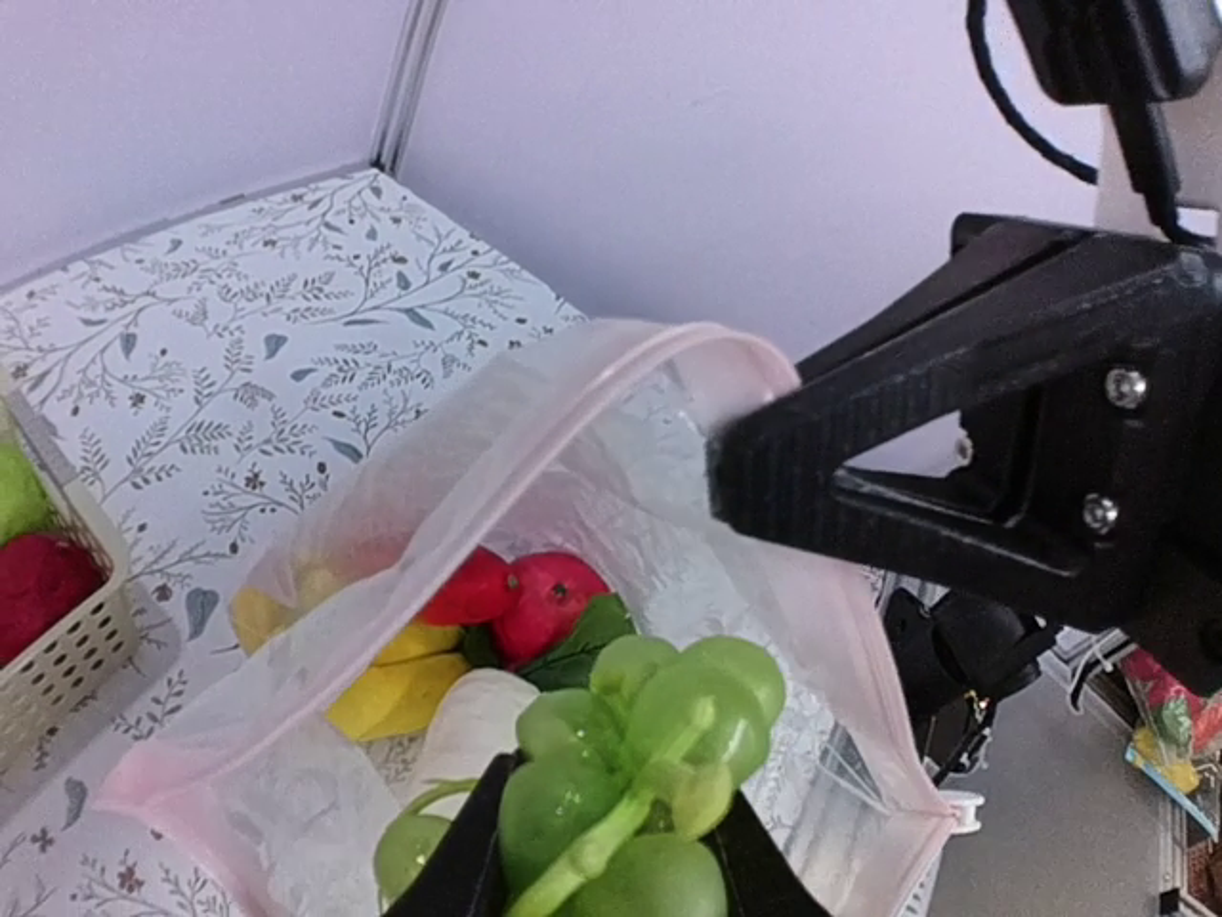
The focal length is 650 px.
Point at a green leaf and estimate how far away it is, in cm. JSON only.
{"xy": [566, 667], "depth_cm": 31.8}
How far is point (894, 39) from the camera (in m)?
0.42
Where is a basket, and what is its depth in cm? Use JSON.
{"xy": [69, 660], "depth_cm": 21.7}
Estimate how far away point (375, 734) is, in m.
0.28
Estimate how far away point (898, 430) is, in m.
0.08
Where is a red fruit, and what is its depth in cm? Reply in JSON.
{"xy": [558, 583], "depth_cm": 33.6}
